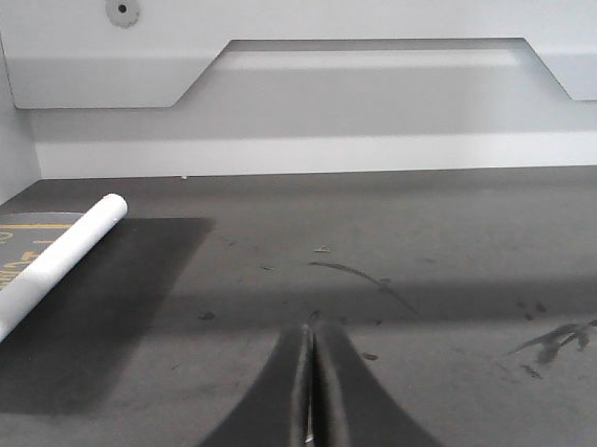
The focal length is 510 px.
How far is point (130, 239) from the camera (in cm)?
68.4
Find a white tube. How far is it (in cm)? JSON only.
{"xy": [14, 303], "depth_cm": 46.3}
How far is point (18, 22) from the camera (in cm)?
84.4
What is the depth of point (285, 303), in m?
0.52
